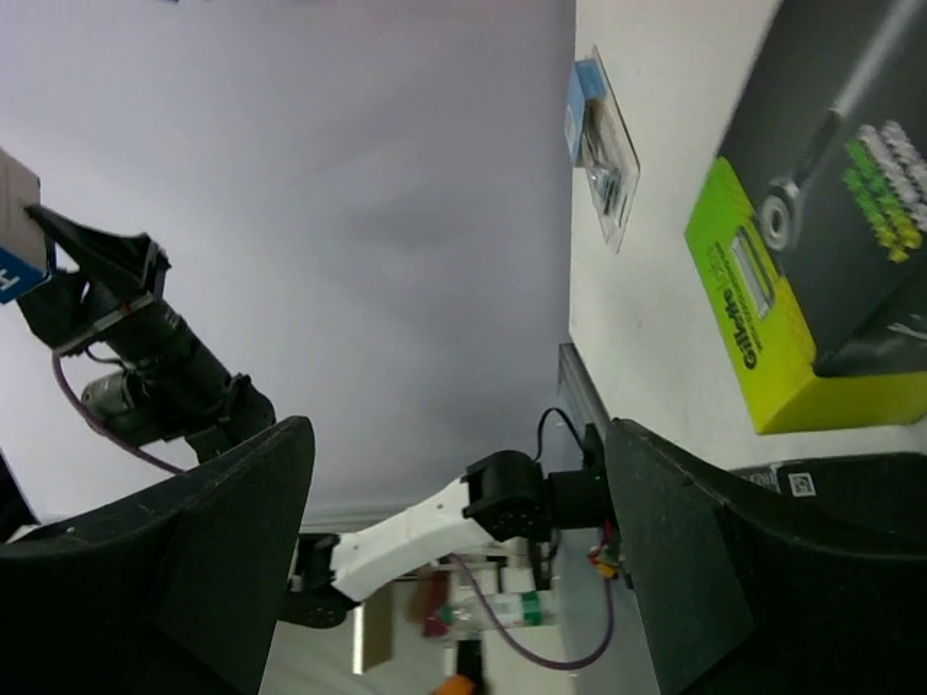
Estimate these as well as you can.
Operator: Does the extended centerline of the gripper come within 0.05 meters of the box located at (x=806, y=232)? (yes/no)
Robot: No.
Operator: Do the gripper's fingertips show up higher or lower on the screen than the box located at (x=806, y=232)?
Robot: Lower.
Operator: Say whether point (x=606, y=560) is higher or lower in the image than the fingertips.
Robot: Lower.
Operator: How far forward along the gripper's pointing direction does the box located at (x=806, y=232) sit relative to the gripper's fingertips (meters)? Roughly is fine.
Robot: 0.05 meters.
